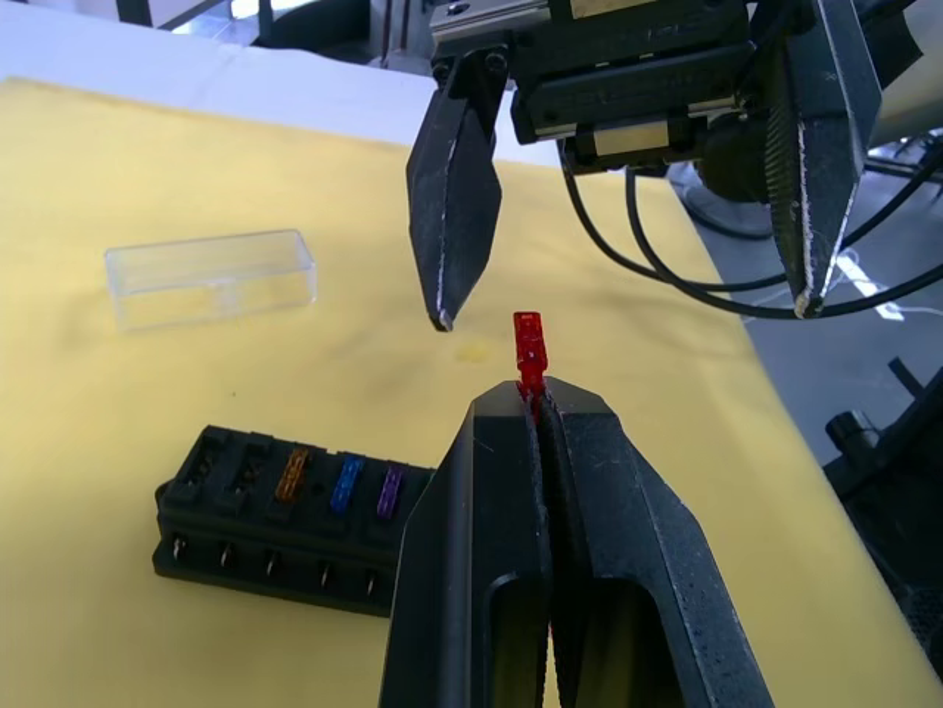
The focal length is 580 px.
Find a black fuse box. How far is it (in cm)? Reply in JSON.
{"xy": [263, 515], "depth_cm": 18.2}
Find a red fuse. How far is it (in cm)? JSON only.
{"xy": [528, 331], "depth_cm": 10.4}
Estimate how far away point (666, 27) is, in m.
0.13
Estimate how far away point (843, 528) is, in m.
0.25
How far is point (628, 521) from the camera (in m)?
0.06
